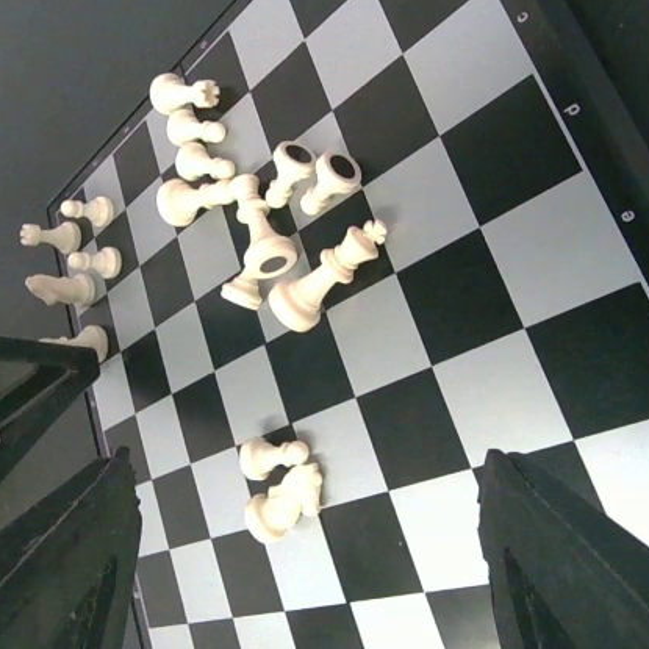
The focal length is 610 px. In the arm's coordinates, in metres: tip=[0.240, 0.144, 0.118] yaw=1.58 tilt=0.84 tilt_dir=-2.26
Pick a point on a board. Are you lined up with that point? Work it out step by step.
Board: pixel (518, 319)
Where the gripper would land if it went straight down: (534, 408)
Gap right in the picture ≈ -0.003 m
Gap up in the picture ≈ 0.024 m
Picture right, in the arm's axes = (cos(yaw), sin(yaw)) = (cos(1.58), sin(1.58)) = (-0.009, 1.000)
Picture up, in the arm's axes = (-sin(yaw), cos(yaw)) = (-1.000, -0.009)
Move = gap right × picture right + gap up × picture up = -0.003 × (-0.009, 1.000) + 0.024 × (-1.000, -0.009) = (-0.024, -0.003) m
Goal = tip + move = (0.240, 0.144) + (-0.024, -0.003) = (0.216, 0.141) m
Length of the move = √((-0.024)² + (-0.003)²) = 0.024 m
Lined up (within 0.02 m)? 0.024 ≥ 0.02, so no
